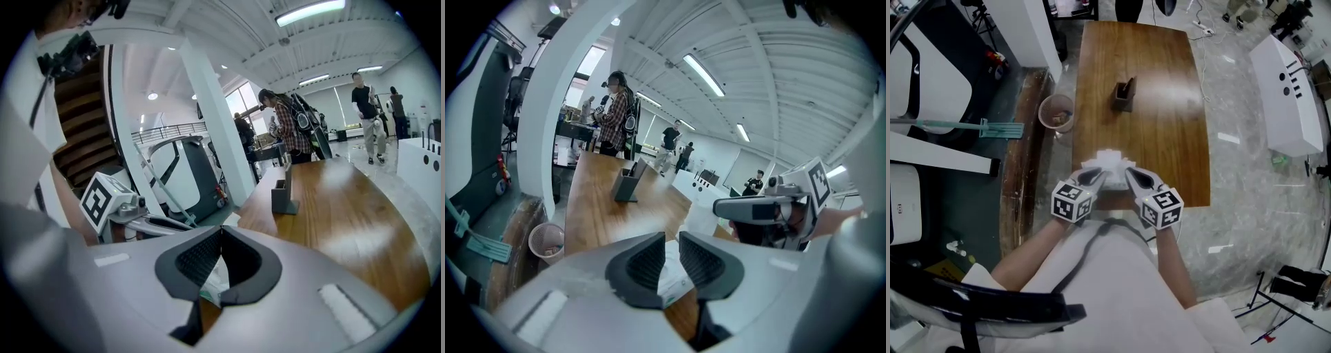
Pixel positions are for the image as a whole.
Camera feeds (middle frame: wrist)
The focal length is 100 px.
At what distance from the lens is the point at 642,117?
4585 mm

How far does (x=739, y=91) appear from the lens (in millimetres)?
1617

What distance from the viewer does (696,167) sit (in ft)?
17.728

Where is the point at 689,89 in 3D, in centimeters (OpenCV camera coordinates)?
(55.7, -237.3, 222.1)

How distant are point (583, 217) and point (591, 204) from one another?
0.193ft

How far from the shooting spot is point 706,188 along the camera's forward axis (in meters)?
2.087

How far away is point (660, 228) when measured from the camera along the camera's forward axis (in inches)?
12.46

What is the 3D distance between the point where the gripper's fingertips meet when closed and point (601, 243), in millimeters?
196

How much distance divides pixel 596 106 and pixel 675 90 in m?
3.653

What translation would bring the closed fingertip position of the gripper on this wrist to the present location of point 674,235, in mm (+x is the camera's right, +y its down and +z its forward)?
(11, 129, 201)

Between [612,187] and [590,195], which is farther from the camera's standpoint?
[612,187]

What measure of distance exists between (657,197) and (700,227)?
1.196 ft

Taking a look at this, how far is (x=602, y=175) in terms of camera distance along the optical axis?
448mm

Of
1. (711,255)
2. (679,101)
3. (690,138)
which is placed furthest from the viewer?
(690,138)

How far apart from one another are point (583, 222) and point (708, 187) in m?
2.161

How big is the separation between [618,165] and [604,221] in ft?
1.639

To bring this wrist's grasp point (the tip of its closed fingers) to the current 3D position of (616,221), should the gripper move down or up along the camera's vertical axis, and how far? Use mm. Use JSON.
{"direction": "down", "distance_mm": 67}

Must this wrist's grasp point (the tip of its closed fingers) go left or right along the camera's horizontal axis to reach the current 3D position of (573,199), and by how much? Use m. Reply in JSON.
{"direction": "left", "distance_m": 0.291}

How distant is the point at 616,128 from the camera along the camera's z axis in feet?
3.330

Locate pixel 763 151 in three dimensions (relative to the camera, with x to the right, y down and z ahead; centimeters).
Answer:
(390.6, -113.3, 330.1)

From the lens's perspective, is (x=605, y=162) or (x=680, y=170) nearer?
(x=605, y=162)

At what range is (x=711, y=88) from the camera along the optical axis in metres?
2.007

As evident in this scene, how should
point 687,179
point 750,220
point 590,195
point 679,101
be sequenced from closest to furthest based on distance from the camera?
point 750,220, point 590,195, point 687,179, point 679,101

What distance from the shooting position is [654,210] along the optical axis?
39.4 centimetres

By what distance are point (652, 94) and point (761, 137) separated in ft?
14.264

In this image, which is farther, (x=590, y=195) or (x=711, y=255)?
(x=590, y=195)

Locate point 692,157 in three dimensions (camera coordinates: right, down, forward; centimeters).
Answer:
(134.5, -113.6, 555.0)
